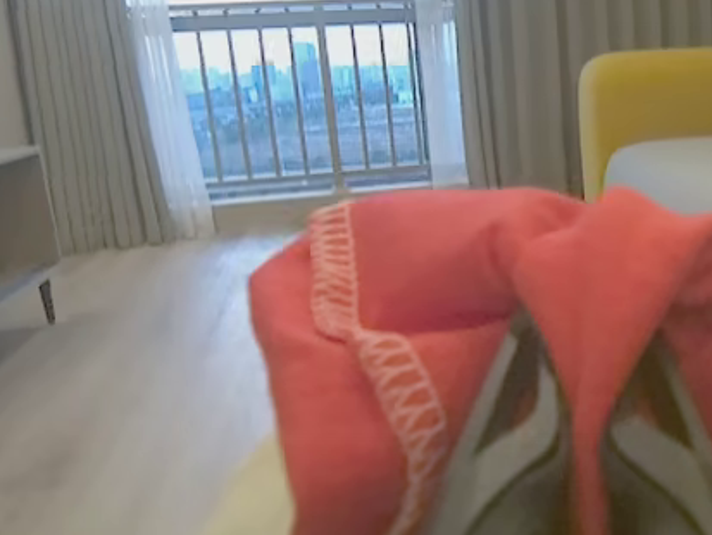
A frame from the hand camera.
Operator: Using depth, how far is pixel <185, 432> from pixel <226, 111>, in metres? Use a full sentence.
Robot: The actual distance between pixel <185, 432> and pixel <226, 111> is close to 2.3 m.
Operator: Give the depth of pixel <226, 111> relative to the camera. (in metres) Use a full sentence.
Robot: The distance from the camera to pixel <226, 111> is 3.9 m.
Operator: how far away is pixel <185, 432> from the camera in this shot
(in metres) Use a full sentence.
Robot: The range from the camera to pixel <185, 432> is 1.8 m.
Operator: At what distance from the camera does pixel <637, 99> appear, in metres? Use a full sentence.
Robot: Seen from the camera, pixel <637, 99> lies at a depth of 2.9 m.
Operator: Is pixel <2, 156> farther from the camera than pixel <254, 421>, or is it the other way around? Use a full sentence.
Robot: Measured from the camera, the farther of pixel <2, 156> and pixel <254, 421> is pixel <2, 156>.
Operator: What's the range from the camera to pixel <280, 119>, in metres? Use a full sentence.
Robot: The depth of pixel <280, 119> is 3.9 m.
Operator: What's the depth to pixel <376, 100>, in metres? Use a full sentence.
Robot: The z-distance from the camera to pixel <376, 100> is 3.9 m.
